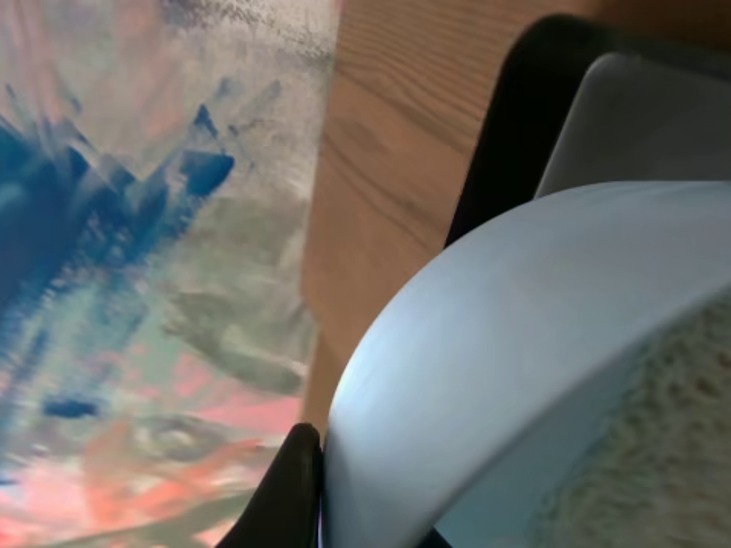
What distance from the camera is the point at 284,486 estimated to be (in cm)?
6.8

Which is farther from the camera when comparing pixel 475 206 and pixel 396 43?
pixel 396 43

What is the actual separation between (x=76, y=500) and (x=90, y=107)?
0.561 meters

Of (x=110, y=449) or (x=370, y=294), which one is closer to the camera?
(x=370, y=294)

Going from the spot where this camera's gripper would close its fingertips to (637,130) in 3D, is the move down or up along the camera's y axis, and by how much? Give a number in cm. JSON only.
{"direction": "up", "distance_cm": 9.4}

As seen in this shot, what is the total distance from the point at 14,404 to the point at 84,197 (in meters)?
0.282

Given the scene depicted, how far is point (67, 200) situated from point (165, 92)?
139mm

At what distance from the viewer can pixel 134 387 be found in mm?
607

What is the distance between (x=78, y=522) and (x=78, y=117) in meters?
0.609

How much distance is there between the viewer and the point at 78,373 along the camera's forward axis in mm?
560

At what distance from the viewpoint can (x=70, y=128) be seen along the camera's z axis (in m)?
0.418

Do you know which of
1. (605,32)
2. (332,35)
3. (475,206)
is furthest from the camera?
(332,35)

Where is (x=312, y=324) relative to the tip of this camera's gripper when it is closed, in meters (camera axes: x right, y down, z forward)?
(-0.066, 0.036, 0.581)

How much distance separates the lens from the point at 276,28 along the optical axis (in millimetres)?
447

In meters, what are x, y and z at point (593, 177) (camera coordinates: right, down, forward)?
(0.103, -0.044, 0.232)

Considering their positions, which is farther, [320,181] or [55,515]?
[55,515]

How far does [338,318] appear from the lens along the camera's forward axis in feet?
1.664

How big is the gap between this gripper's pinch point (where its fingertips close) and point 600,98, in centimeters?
20.6

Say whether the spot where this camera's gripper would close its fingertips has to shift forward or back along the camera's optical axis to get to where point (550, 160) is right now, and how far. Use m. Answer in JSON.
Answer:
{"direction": "forward", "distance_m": 0.159}

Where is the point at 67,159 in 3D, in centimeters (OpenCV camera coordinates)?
(-27.1, -10.5, 43.0)

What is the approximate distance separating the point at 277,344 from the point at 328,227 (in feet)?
0.753

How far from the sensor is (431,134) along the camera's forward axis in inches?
13.56

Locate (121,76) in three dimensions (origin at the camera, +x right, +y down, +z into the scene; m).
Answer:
(-0.213, -0.172, 0.415)

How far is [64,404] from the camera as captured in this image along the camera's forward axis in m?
0.575

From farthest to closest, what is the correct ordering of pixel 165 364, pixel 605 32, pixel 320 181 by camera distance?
pixel 165 364 > pixel 320 181 > pixel 605 32

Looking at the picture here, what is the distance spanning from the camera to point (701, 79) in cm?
19.0

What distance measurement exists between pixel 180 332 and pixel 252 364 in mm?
119
